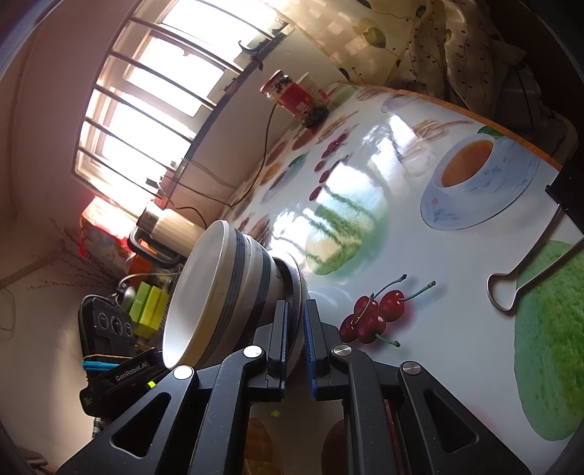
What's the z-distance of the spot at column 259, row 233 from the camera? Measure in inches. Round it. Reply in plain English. The spot at column 259, row 233 is at a depth of 14 inches.
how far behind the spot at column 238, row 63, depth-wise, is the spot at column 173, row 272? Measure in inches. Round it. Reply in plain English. Depth-wise, the spot at column 173, row 272 exceeds the spot at column 238, row 63 by 12 inches.
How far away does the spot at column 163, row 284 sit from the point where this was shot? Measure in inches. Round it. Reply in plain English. Seen from the camera, the spot at column 163, row 284 lies at a depth of 30 inches.
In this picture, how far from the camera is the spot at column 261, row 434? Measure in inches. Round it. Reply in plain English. The spot at column 261, row 434 lies at roughly 5 inches from the camera.
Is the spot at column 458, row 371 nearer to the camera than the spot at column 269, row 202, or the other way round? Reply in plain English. Between the spot at column 269, row 202 and the spot at column 458, row 371, the lens is nearest to the spot at column 458, row 371.
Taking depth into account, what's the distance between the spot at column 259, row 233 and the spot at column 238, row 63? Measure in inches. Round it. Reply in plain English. The distance separating the spot at column 259, row 233 and the spot at column 238, row 63 is roughly 23 inches.
